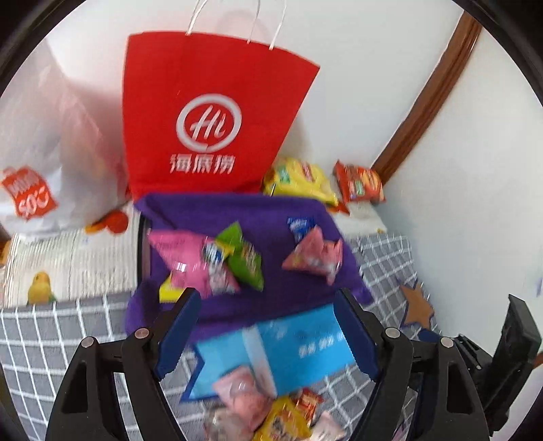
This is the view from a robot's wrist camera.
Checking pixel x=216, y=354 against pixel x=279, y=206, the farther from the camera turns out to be pixel x=279, y=206.
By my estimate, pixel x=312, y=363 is 200 millimeters from the camera.
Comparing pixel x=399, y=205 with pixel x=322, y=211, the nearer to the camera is pixel x=322, y=211.
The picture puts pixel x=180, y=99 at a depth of 188 millimeters.
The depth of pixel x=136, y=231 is 279 millimeters.
